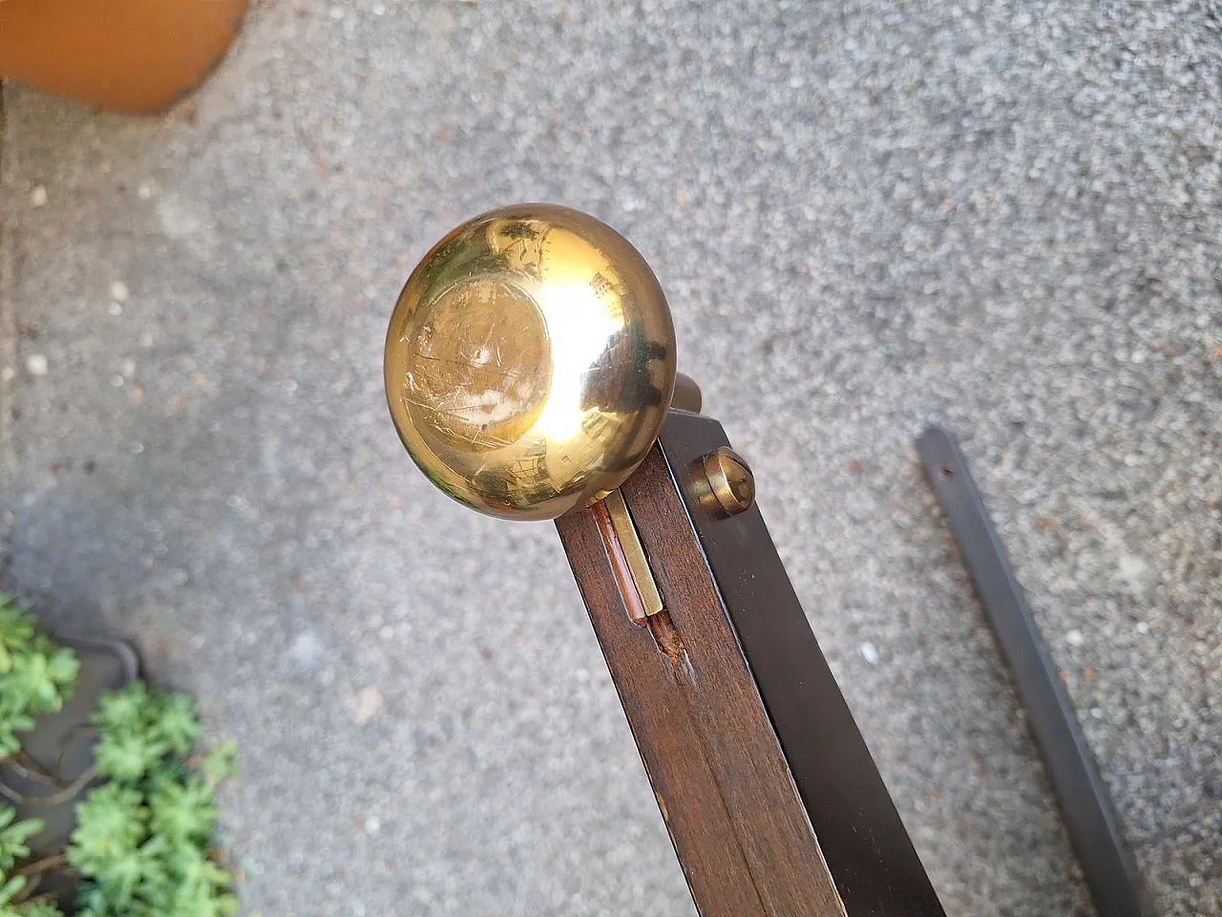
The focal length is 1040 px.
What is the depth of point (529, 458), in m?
0.164
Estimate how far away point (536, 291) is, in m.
0.162
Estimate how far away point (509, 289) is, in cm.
16.3
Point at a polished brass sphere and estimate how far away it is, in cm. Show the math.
Position in the image: (529, 361)
Edge pixels: (502, 518), (557, 206)
Apparent span = sqrt((557 - 502)^2 + (518 - 206)^2) = 317 px
Physical span: about 5.0 cm
Distance = focal length * physical span / apparent span = 1040 * 5.0 / 317 = 16.4 cm
